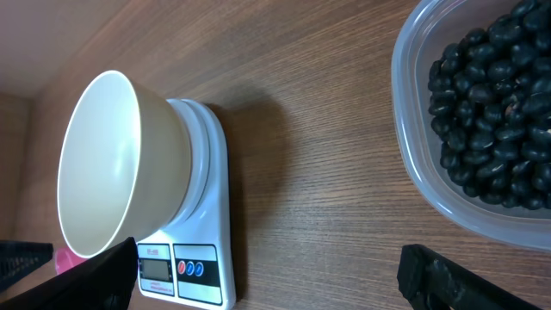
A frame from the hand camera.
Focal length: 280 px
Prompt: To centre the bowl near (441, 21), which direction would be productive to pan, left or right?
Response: right

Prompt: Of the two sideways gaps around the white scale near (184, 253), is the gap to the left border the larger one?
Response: no

